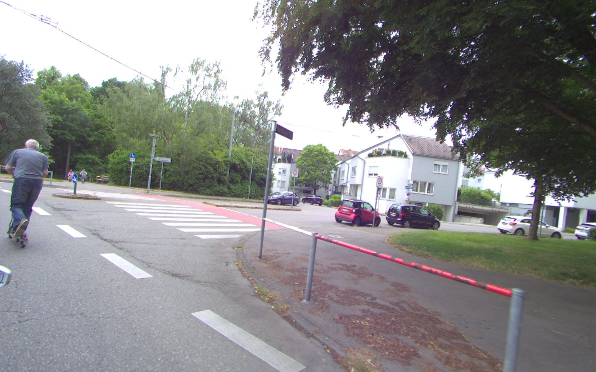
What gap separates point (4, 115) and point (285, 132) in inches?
1216

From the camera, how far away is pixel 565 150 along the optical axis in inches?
392

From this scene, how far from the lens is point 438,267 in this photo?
7.55m

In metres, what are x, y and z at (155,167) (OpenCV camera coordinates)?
(-13.14, -2.33, 27.86)

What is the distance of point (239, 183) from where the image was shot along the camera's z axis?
111 ft

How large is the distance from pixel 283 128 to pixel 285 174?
202 feet

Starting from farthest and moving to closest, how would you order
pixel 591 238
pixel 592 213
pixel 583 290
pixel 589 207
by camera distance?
pixel 592 213 → pixel 589 207 → pixel 591 238 → pixel 583 290

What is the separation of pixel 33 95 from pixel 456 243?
117 ft

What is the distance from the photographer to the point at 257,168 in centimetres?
3571

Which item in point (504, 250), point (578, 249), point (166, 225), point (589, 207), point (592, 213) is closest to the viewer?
point (166, 225)

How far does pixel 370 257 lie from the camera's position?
8169 millimetres

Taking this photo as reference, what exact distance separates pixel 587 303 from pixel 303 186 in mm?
62737

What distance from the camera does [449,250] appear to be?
994 centimetres

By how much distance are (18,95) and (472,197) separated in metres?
50.9

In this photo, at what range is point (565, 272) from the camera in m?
7.70

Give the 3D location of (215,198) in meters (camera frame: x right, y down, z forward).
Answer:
(-7.60, 0.36, 27.83)

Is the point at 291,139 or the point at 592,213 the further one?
the point at 592,213

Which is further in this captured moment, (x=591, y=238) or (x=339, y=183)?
(x=339, y=183)

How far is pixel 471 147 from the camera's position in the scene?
12.6 meters

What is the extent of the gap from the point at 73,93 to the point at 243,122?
26300 millimetres

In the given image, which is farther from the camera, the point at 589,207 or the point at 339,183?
the point at 339,183

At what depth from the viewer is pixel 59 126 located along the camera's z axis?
36367mm

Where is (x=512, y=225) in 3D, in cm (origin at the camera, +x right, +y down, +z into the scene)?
(1551, 221, 2227)
